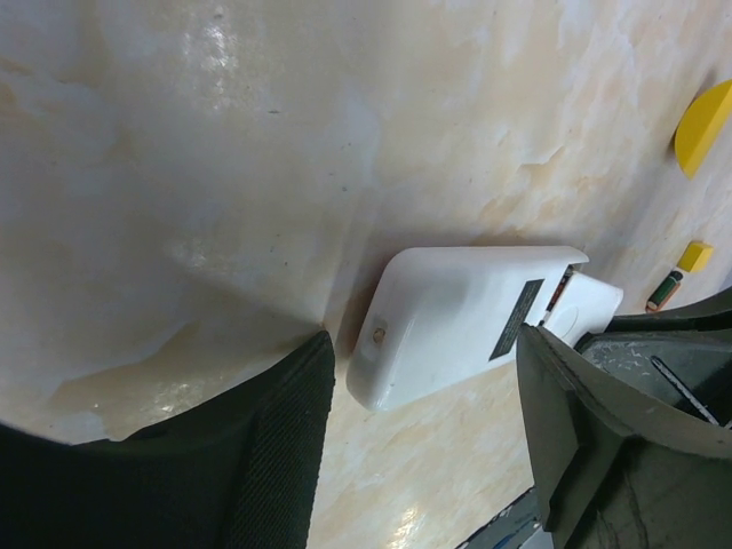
What's the approach distance from the fingertips to the yellow block @ (694,255)? [centimeters]
The approach depth from the fingertips to the yellow block @ (694,255) is about 21.4 cm.
Exercise: find the lateral displacement from the fingertips to the loose battery @ (662,292). [centimeters]
Taken left-right from the claw, the loose battery @ (662,292) is located 20.3 cm to the right.
Work out how far left or right the white cover @ (588,303) is from the claw. [centimeters]
The left-right offset of the white cover @ (588,303) with respect to the end effector is 7.3 cm to the right.
Q: how far are the fingertips from the remote @ (447,326)? [centimeters]
The gap between the jaw tips and the remote @ (447,326) is about 1.3 cm.
Forward gap along the gripper's axis between gripper tips and the white cover @ (588,303)? [centimeters]
For the fingertips to be even with the white cover @ (588,303), the arm must advance 5.6 cm.
which way to nudge the arm for the yellow block @ (694,255), left or right
In this image, the yellow block @ (694,255) sits on the gripper's right.
